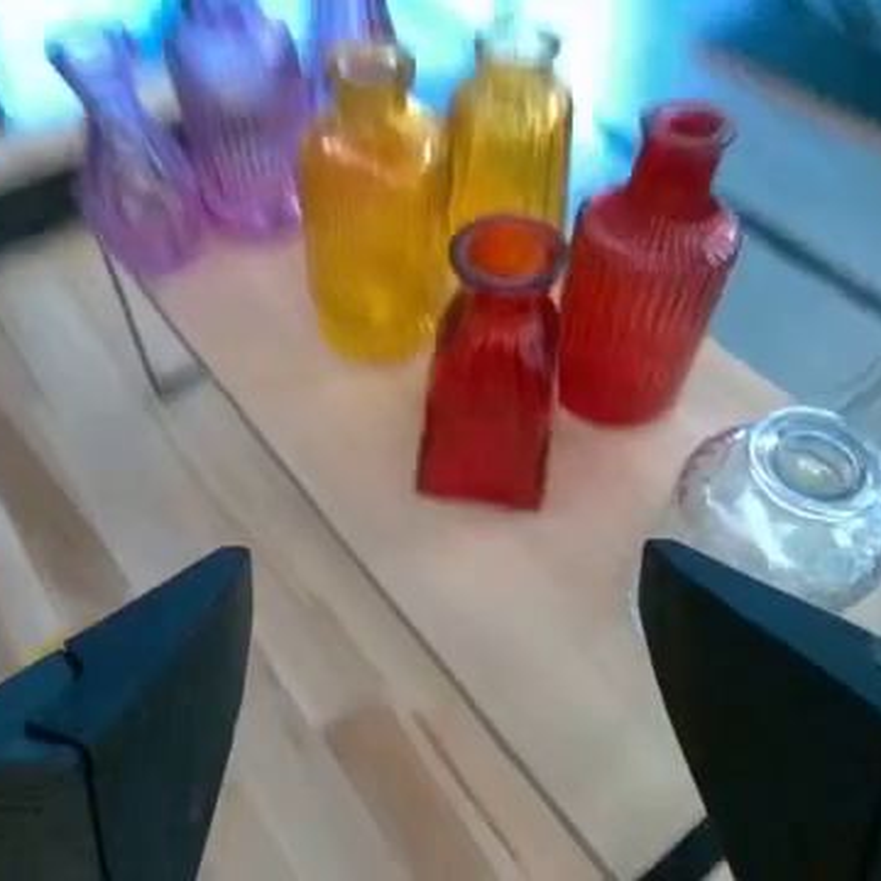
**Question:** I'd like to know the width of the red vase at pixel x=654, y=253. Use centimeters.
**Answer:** 5.6 cm

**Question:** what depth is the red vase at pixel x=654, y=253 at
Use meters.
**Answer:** 0.276 m

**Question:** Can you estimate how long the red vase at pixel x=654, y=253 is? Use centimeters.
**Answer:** 12.7 cm

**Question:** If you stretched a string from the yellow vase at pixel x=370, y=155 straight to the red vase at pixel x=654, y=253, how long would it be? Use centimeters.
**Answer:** 11.0 cm

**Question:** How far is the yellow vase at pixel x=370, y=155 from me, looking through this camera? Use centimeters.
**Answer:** 29.9 cm

